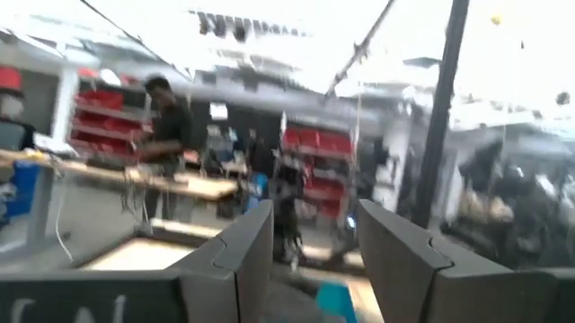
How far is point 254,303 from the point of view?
77 mm

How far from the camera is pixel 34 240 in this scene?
2.675m

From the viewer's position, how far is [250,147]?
4904mm

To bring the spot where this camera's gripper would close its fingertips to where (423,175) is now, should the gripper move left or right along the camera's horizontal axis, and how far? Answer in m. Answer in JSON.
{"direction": "right", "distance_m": 0.337}

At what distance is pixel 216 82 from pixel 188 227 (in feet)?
14.595

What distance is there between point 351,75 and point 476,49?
1.642 m

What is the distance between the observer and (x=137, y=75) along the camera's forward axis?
4835 millimetres

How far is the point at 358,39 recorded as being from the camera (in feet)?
12.824

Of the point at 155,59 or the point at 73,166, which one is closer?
the point at 73,166

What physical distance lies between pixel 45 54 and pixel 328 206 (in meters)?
5.039

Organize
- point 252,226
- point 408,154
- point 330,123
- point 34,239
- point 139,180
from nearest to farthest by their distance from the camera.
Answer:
point 252,226, point 139,180, point 34,239, point 408,154, point 330,123

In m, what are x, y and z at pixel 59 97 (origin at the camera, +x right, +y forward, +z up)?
(-3.714, 4.639, 1.084)

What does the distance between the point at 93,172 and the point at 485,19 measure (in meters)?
3.906

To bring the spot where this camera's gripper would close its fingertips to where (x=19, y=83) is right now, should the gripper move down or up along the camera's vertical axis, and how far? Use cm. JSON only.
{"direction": "up", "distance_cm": 77.6}

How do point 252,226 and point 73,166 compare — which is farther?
point 73,166

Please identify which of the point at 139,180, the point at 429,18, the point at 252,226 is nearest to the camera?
the point at 252,226

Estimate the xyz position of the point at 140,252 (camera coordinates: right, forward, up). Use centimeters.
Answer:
(-35.9, 69.3, -21.2)

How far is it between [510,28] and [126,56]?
17.584ft

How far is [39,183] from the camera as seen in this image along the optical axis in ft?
8.971

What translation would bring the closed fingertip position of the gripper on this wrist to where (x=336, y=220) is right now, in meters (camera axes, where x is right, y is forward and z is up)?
(0.717, 4.439, -0.855)

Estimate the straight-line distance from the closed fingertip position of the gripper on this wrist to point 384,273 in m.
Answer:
0.034

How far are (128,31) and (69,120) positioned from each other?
175.5 cm

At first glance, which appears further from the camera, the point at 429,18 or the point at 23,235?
the point at 429,18

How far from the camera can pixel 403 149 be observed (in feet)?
13.594

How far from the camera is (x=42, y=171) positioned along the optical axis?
8.942 ft

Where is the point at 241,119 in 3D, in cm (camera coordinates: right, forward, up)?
(-82.4, 492.6, 75.7)

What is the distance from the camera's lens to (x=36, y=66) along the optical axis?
441.6 centimetres
